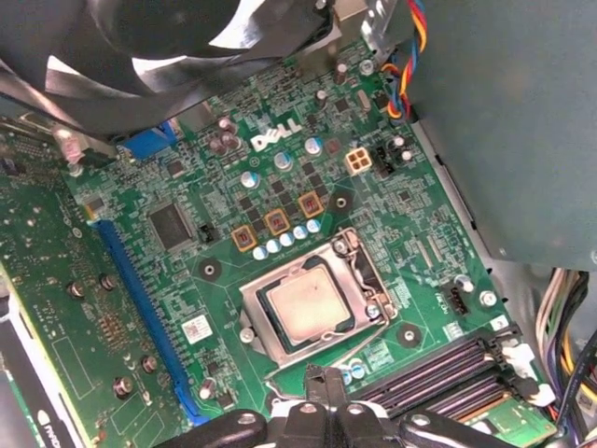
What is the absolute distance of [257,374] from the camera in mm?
188

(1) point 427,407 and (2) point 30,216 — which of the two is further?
(1) point 427,407

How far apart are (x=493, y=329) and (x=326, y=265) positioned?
3.61 inches

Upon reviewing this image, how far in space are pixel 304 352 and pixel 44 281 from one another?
0.379ft

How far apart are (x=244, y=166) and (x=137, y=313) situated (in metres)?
0.089

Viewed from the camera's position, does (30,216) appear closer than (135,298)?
Yes

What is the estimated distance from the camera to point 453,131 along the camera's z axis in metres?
0.170

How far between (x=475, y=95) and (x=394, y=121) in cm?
5.0

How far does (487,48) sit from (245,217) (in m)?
0.126

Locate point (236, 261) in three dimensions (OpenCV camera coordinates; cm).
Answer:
(-3.2, 1.7, 18.9)

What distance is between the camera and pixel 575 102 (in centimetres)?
10.0

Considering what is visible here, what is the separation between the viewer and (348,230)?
0.604 feet

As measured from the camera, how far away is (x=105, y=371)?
0.450 ft

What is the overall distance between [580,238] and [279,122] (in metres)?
0.138

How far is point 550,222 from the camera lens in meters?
0.135

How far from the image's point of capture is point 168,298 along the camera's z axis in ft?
0.622

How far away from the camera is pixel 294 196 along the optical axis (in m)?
0.189

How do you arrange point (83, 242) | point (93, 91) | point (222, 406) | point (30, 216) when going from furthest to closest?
point (222, 406) > point (83, 242) > point (30, 216) > point (93, 91)

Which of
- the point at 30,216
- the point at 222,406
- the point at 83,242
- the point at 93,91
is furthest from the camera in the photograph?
the point at 222,406

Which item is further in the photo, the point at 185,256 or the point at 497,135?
the point at 185,256

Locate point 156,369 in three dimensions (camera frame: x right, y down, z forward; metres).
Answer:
(-0.065, 0.064, 0.168)

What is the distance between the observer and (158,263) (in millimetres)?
190

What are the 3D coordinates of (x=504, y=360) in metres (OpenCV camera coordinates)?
(0.096, 0.062, 0.171)
